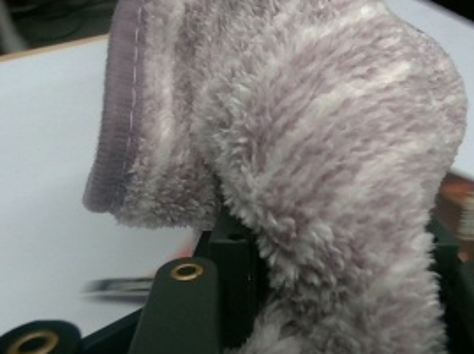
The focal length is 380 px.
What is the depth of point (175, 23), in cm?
9.0
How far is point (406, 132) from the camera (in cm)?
7.3
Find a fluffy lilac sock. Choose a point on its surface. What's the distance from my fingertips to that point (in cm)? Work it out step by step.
Where the fingertips would meet: pixel (311, 216), depth ≈ 11.4 cm
Fluffy lilac sock: pixel (302, 145), depth ≈ 7.3 cm
Forward = object depth - fingertip depth = 7.3 - 11.4 = -4.1 cm
Right of the fingertips ≈ -0.5 cm
Down from the fingertips ≈ -1.6 cm
Distance = sqrt(forward^2 + right^2 + down^2) = sqrt((-4.1)^2 + (-0.5)^2 + (-1.6)^2) = 4.4 cm
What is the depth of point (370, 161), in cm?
7.1
